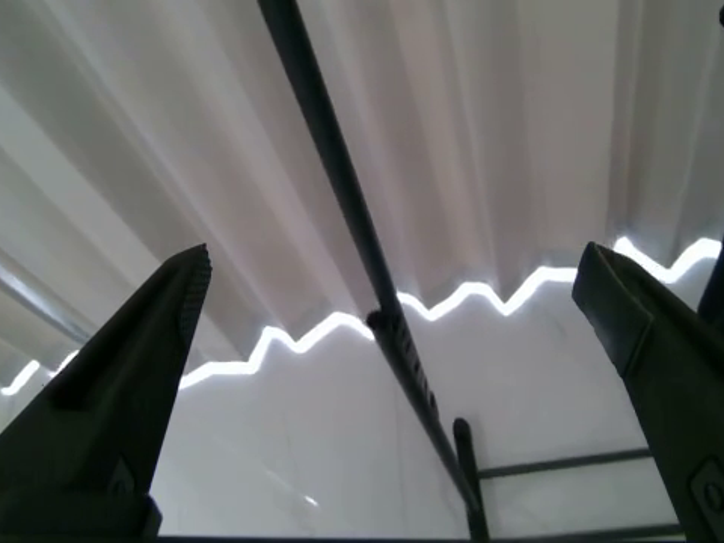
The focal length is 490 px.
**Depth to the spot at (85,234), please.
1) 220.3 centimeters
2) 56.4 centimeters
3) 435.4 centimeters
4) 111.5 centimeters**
4

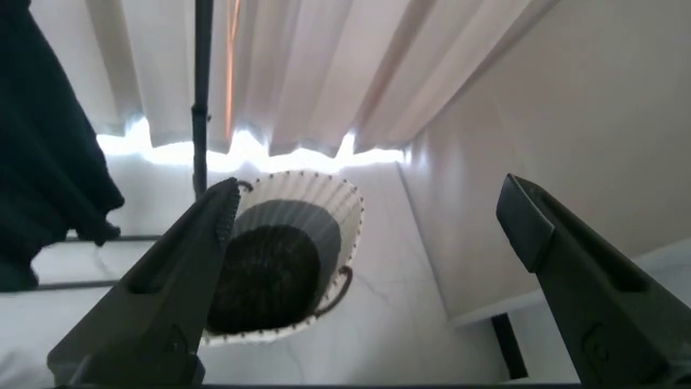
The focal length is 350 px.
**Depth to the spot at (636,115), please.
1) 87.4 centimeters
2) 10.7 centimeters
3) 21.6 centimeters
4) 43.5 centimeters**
1

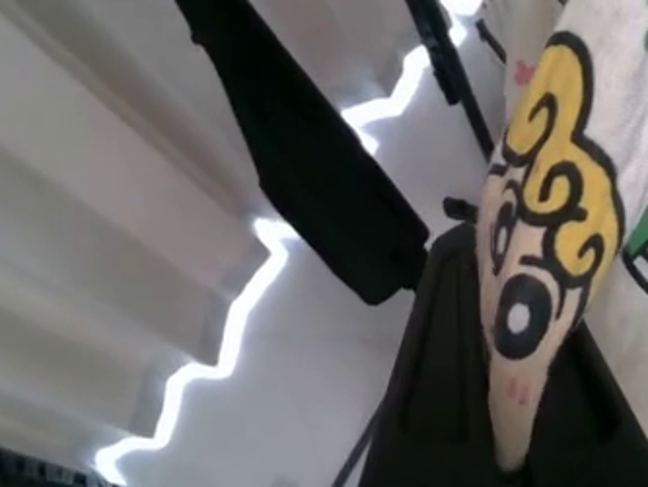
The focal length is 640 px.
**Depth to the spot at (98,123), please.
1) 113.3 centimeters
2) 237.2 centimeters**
1

